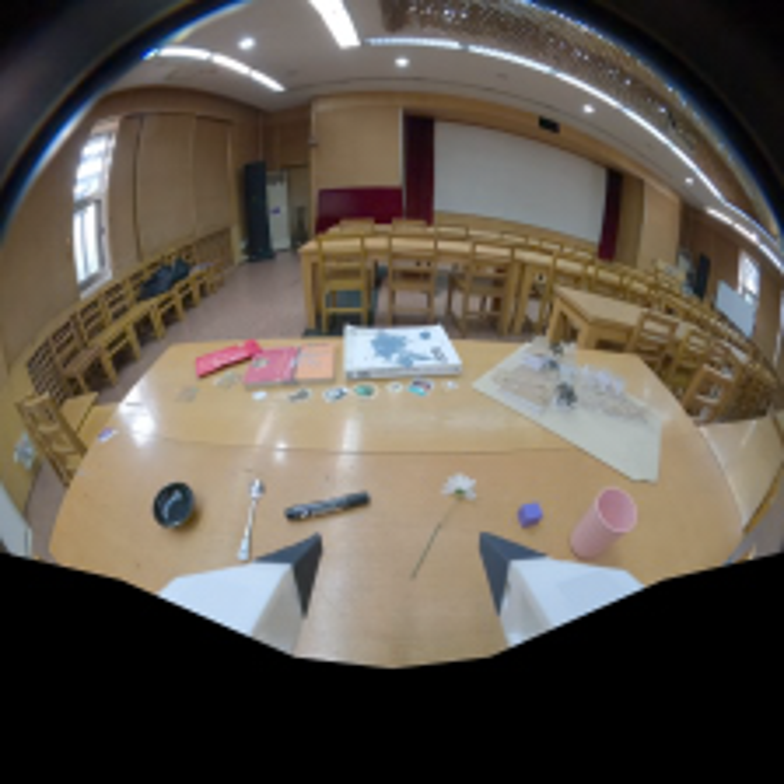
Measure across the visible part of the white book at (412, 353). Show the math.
True span ≈ 28.9 cm
Opposite edges: (344, 353), (456, 353)
Apparent span = 456 - 344 = 112 px
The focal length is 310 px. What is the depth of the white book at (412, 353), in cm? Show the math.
Distance = focal length × true span / apparent span = 310 × 28.9 / 112 = 80.0 cm
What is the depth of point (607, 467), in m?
0.515
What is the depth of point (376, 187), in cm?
490.0
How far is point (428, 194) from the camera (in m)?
5.499
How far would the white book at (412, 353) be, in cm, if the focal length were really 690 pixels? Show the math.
Distance = focal length × true span / apparent span = 690 × 28.9 / 112 = 178.0 cm
